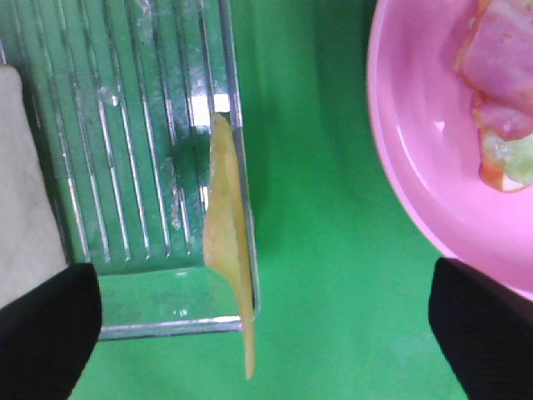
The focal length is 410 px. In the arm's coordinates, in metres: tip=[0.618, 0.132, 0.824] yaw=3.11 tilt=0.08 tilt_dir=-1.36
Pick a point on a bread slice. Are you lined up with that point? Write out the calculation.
Bread slice: at (21, 192)
Where the gripper would land: (265, 192)
Offset right in the picture ≈ -0.114 m
Offset up in the picture ≈ 0.002 m
Picture right, in the arm's axes = (cos(yaw), sin(yaw)) = (cos(3.11), sin(3.11)) = (-1.000, 0.032)
Picture up, in the arm's axes = (-sin(yaw), cos(yaw)) = (-0.032, -1.000)
Move = offset right × picture right + offset up × picture up = -0.114 × (-1.000, 0.032) + 0.002 × (-0.032, -1.000) = (0.114, -0.006) m
New position = tip + move = (0.618, 0.132) + (0.114, -0.006) = (0.732, 0.126) m
Length of the move = √(0.114² + (-0.006)²) = 0.114 m
Lined up (within 0.02 m)? 0.114 ≥ 0.02, so no
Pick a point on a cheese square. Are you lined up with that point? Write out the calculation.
Cheese square: at (227, 224)
Where the gripper would land: (265, 192)
Offset right in the picture ≈ -0.017 m
Offset up in the picture ≈ -0.009 m
Picture right, in the arm's axes = (cos(yaw), sin(yaw)) = (cos(3.11), sin(3.11)) = (-1.000, 0.032)
Picture up, in the arm's axes = (-sin(yaw), cos(yaw)) = (-0.032, -1.000)
Move = offset right × picture right + offset up × picture up = -0.017 × (-1.000, 0.032) + (-0.009) × (-0.032, -1.000) = (0.017, 0.008) m
New position = tip + move = (0.618, 0.132) + (0.017, 0.008) = (0.635, 0.140) m
Length of the move = √(0.017² + 0.008²) = 0.019 m
Lined up (within 0.02 m)? 0.019 < 0.02, so yes
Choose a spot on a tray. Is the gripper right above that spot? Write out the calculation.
Tray: at (126, 166)
Where the gripper would land: (265, 192)
Offset right in the picture ≈ -0.071 m
Offset up in the picture ≈ 0.012 m
Picture right, in the arm's axes = (cos(yaw), sin(yaw)) = (cos(3.11), sin(3.11)) = (-1.000, 0.032)
Picture up, in the arm's axes = (-sin(yaw), cos(yaw)) = (-0.032, -1.000)
Move = offset right × picture right + offset up × picture up = -0.071 × (-1.000, 0.032) + 0.012 × (-0.032, -1.000) = (0.071, -0.014) m
New position = tip + move = (0.618, 0.132) + (0.071, -0.014) = (0.689, 0.118) m
Length of the move = √(0.071² + (-0.014)²) = 0.072 m
Lined up (within 0.02 m)? 0.072 ≥ 0.02, so no
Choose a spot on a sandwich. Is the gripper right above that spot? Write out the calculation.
Sandwich: at (499, 109)
Where the gripper would land: (265, 192)
Offset right in the picture ≈ 0.095 m
Offset up in the picture ≈ 0.048 m
Picture right, in the arm's axes = (cos(yaw), sin(yaw)) = (cos(3.11), sin(3.11)) = (-1.000, 0.032)
Picture up, in the arm's axes = (-sin(yaw), cos(yaw)) = (-0.032, -1.000)
Move = offset right × picture right + offset up × picture up = 0.095 × (-1.000, 0.032) + 0.048 × (-0.032, -1.000) = (-0.097, -0.045) m
New position = tip + move = (0.618, 0.132) + (-0.097, -0.045) = (0.521, 0.087) m
Length of the move = √((-0.097)² + (-0.045)²) = 0.107 m
Lined up (within 0.02 m)? 0.107 ≥ 0.02, so no
